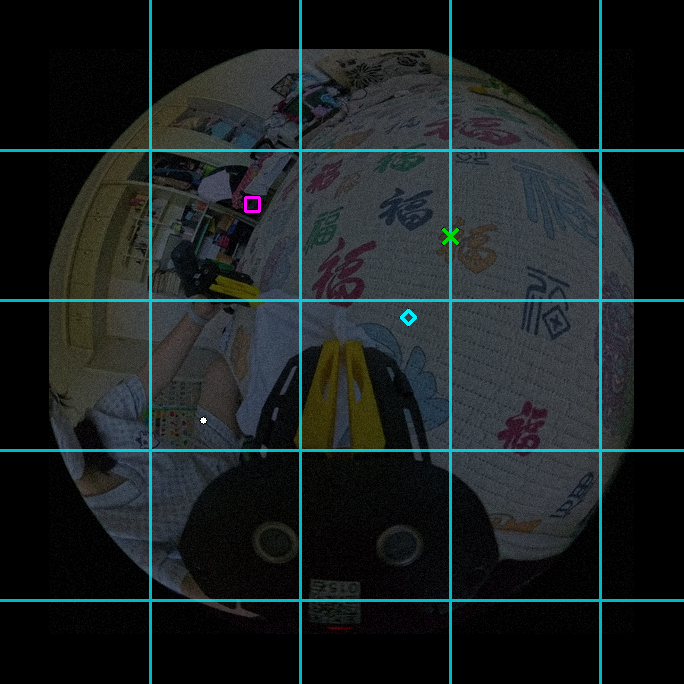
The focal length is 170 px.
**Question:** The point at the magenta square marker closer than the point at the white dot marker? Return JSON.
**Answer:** {"answer": false}

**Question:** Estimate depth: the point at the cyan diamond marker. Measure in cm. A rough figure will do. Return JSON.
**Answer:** {"answer_cm": 13}

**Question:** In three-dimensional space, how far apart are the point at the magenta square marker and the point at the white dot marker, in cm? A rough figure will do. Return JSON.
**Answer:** {"answer_cm": 119}

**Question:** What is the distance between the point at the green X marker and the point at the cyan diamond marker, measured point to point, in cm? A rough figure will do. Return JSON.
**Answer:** {"answer_cm": 8}

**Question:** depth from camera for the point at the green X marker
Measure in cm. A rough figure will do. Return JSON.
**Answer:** {"answer_cm": 11}

